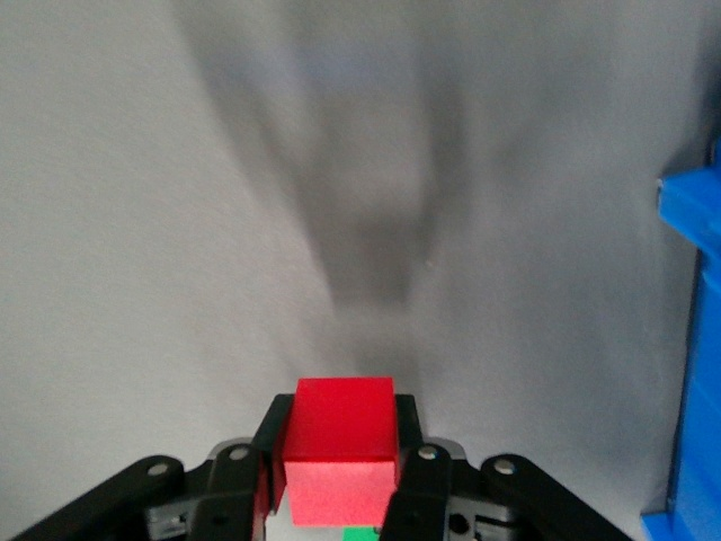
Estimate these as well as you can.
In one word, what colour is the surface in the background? Grey
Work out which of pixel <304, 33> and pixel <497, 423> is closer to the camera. Pixel <304, 33>
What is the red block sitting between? The red block is between the two black fingers of the gripper.
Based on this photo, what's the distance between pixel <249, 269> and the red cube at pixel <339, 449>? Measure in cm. 9.0 cm
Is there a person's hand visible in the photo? No, there is no person's hand in view.
